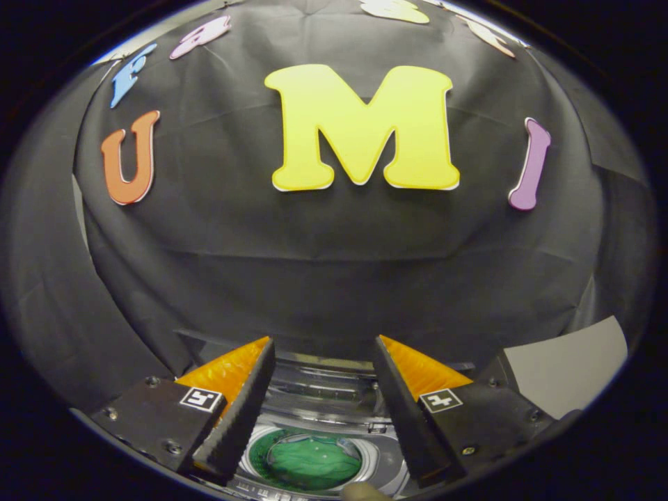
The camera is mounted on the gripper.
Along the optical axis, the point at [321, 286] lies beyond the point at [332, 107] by 19.0 cm.
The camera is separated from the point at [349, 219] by 44.1 cm.
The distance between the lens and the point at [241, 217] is 45.1 cm.
